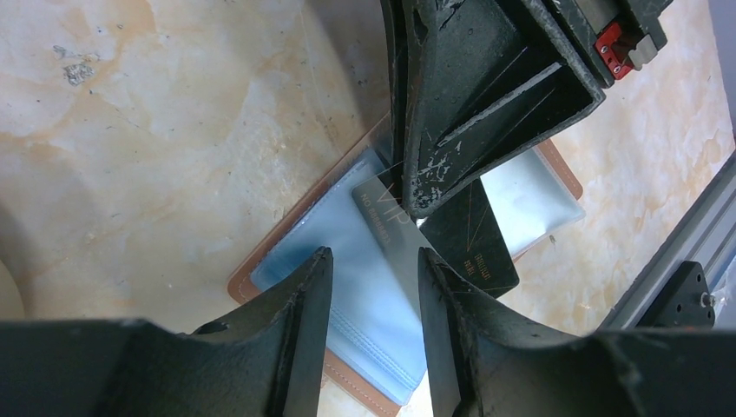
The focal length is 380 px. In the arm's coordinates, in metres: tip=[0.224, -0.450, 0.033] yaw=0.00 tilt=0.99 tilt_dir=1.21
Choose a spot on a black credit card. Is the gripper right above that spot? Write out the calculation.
Black credit card: at (473, 243)
Going straight down, the gripper lands at: (358, 254)
Gap right in the image ≈ 0.051 m
Gap up in the image ≈ 0.004 m
Image right, in the arm's axes = (cos(yaw), sin(yaw)) = (cos(0.00), sin(0.00)) = (1.000, 0.000)
Image up, in the arm's axes = (-sin(yaw), cos(yaw)) = (0.000, 1.000)
Move = gap right × image right + gap up × image up = 0.051 × (1.000, 0.000) + 0.004 × (0.000, 1.000) = (0.051, 0.004) m
New position = tip + move = (0.224, -0.450) + (0.051, 0.004) = (0.275, -0.446) m
Distance to move = √(0.051² + 0.004²) = 0.051 m
Lined up (within 0.02 m)? 0.051 ≥ 0.02, so no
